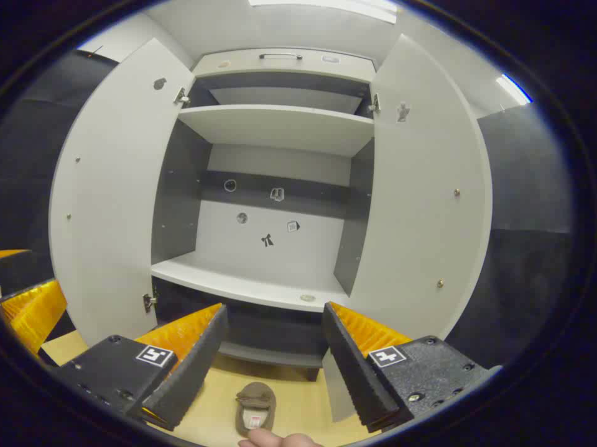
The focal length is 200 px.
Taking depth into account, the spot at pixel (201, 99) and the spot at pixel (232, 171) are 0.317 m apart.
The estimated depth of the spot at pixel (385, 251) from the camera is 0.300 m.
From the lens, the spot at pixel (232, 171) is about 0.658 m away.
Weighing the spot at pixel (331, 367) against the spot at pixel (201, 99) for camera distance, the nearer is the spot at pixel (331, 367).
